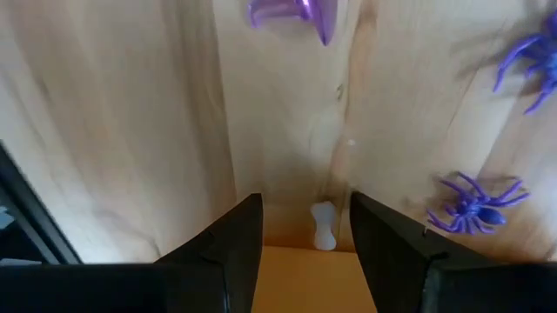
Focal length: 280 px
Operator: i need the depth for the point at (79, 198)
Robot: 124 mm
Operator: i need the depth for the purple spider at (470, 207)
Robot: 101 mm
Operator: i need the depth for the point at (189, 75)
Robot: 86 mm
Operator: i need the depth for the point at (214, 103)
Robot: 90 mm
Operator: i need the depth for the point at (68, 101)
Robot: 96 mm
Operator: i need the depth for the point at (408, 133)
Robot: 90 mm
